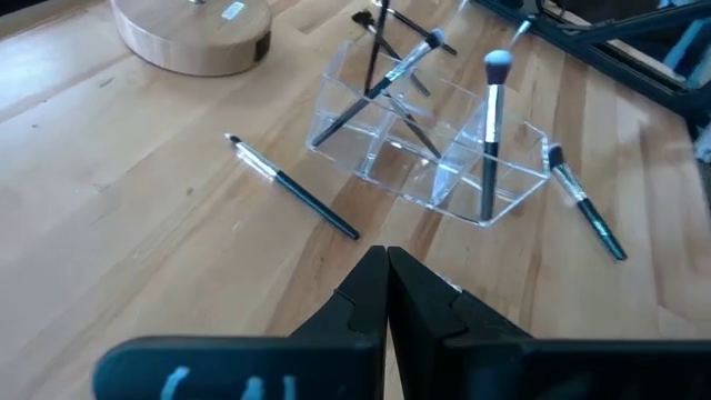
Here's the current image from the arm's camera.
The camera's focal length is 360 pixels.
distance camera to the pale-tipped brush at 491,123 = 29.5 cm
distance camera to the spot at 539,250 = 33.3 cm
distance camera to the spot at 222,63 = 32.6 cm
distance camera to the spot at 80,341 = 19.6 cm
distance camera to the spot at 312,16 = 43.7 cm
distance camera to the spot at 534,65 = 53.6 cm
